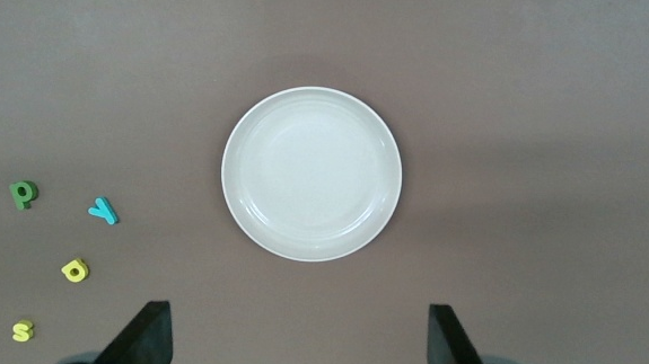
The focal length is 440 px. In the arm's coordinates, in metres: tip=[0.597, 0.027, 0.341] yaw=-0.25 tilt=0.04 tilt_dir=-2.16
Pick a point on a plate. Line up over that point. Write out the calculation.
Plate: at (313, 167)
Going straight down, the gripper lands at: (324, 161)
Error right in the image: about -0.013 m
Error up in the image: about -0.006 m
Image right, in the arm's axes = (cos(yaw), sin(yaw)) = (cos(-0.25), sin(-0.25)) = (0.969, -0.247)
Image up, in the arm's axes = (-sin(yaw), cos(yaw)) = (0.247, 0.969)
Move = error right * image right + error up * image up = -0.013 * (0.969, -0.247) + (-0.006) * (0.247, 0.969) = (-0.014, -0.003) m
Target = tip + move = (0.597, 0.027) + (-0.014, -0.003) = (0.583, 0.024) m
Distance to move = sqrt((-0.014)^2 + (-0.003)^2) = 0.014 m
Already lined up (within 0.02 m)? 0.014 < 0.02, so yes
